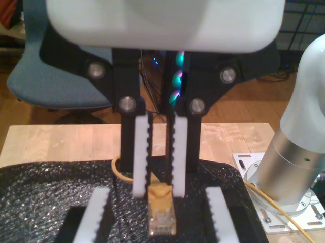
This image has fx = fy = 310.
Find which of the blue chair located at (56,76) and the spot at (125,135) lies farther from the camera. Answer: The blue chair located at (56,76)
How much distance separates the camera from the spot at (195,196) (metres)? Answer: 0.478m
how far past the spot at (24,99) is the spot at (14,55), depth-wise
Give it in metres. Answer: 1.107m
